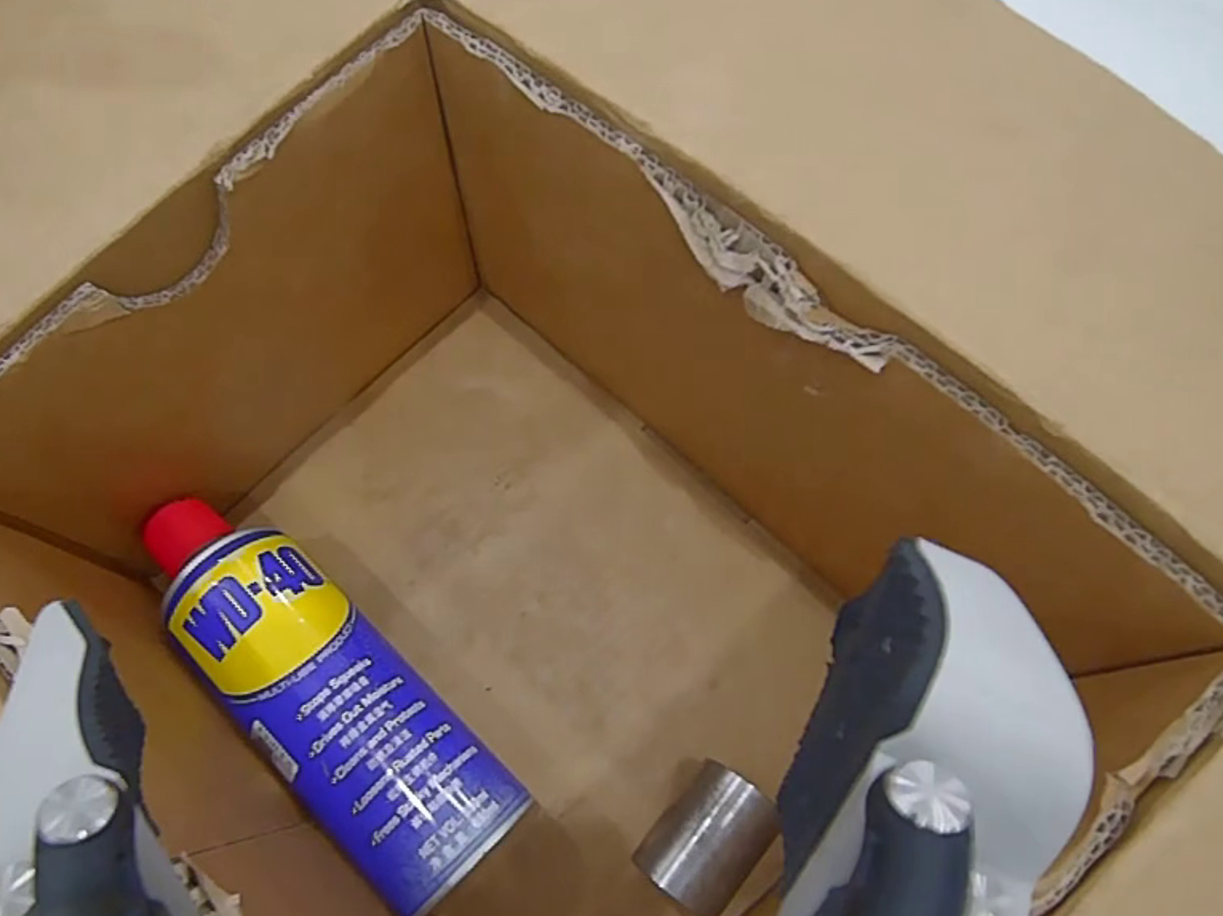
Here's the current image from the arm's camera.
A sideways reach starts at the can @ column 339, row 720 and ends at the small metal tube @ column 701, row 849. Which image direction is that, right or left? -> right
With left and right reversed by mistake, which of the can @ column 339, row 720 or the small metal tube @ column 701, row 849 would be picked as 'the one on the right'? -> the can
